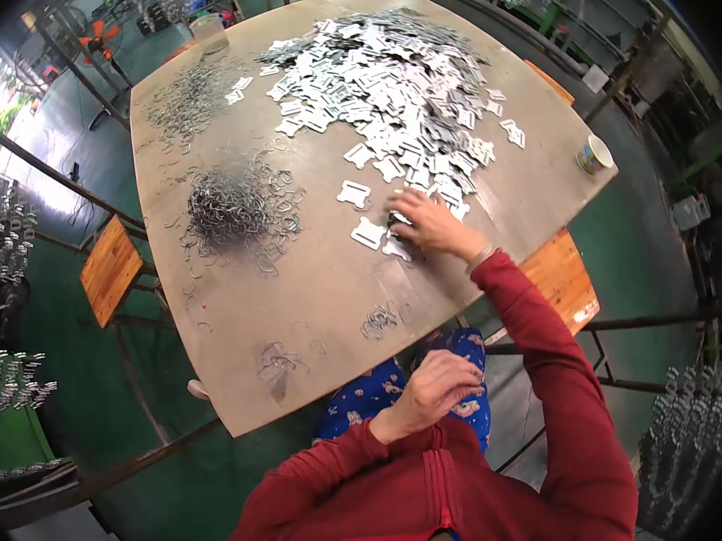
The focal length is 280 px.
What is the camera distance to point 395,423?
0.319 meters

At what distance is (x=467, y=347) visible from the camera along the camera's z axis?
68.1cm

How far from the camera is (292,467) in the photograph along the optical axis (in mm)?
303

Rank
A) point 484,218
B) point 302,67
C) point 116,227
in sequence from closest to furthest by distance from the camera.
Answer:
point 484,218, point 302,67, point 116,227

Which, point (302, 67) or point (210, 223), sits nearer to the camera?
point (210, 223)

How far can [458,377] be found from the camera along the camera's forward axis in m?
0.286

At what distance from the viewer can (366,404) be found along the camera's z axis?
508 millimetres

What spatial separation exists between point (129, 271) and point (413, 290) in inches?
31.69

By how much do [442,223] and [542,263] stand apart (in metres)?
0.453

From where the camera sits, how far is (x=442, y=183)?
491 mm

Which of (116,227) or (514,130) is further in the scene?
(116,227)

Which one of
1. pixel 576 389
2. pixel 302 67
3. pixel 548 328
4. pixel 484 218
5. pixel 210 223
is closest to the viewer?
pixel 576 389

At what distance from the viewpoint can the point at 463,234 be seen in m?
0.372

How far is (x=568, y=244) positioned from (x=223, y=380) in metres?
0.922

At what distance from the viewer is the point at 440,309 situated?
45.0 centimetres

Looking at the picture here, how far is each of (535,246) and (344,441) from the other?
19.28 inches

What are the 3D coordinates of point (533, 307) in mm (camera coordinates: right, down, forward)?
(216, 45, 294)

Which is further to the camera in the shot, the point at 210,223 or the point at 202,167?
the point at 202,167

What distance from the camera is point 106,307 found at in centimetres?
58.6

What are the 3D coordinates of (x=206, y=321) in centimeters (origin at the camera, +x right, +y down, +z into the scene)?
(-27.7, 9.1, 43.6)

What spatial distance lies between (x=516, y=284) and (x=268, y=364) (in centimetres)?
39.5

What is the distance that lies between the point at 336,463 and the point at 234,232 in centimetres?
40.8

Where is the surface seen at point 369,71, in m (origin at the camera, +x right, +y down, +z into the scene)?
(0.026, -0.449, 0.507)
